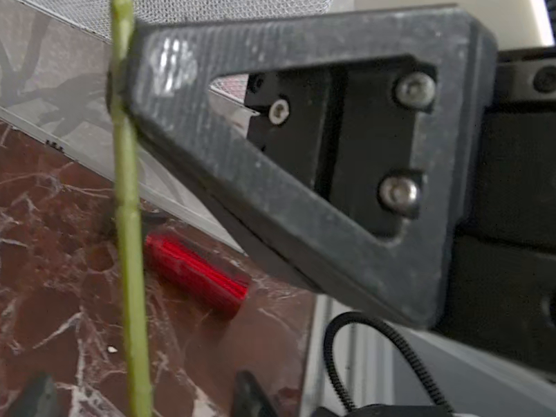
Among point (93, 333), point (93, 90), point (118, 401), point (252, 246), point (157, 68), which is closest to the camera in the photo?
point (157, 68)

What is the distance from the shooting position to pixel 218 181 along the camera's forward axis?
3.29 inches

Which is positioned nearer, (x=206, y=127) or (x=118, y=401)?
(x=206, y=127)

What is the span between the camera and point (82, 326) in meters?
0.440

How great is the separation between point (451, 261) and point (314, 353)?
45.4 centimetres

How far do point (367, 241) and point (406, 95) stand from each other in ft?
0.104

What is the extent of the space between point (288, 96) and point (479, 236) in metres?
0.052

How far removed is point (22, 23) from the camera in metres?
0.571

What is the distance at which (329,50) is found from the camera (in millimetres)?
95

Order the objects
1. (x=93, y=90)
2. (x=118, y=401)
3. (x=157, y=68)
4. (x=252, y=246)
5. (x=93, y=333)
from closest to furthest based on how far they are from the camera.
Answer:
(x=157, y=68) < (x=252, y=246) < (x=118, y=401) < (x=93, y=333) < (x=93, y=90)

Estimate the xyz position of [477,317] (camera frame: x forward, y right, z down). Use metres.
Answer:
(0.114, 0.037, 0.019)

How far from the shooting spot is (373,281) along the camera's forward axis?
0.342 feet

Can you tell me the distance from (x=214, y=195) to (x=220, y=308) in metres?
0.443

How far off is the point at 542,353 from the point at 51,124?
0.690 metres

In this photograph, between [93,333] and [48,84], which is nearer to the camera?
[93,333]

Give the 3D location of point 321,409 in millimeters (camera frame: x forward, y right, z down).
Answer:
(504, 32, 174)

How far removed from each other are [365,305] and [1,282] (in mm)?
430

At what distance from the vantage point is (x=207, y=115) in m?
0.080

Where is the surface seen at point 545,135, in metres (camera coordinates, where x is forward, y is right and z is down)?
(0.115, 0.052, -0.016)

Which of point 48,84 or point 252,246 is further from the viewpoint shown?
point 48,84

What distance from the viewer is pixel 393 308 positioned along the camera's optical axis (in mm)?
108

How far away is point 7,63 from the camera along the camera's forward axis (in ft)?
2.003

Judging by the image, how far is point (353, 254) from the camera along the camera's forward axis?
0.101 m
